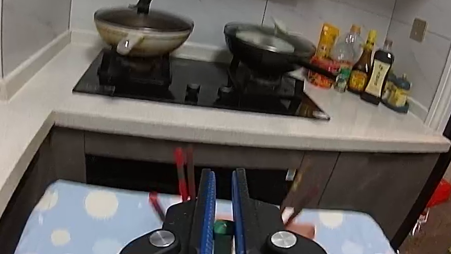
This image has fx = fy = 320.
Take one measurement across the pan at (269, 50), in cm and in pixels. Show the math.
Actual size: about 15.4 cm
Edges: (278, 76), (281, 29)
Size in pixels = sqrt((281 - 278)^2 + (76 - 29)^2) = 47 px
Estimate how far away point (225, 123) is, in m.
0.794
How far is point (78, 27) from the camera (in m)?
1.167
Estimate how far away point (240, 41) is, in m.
0.969
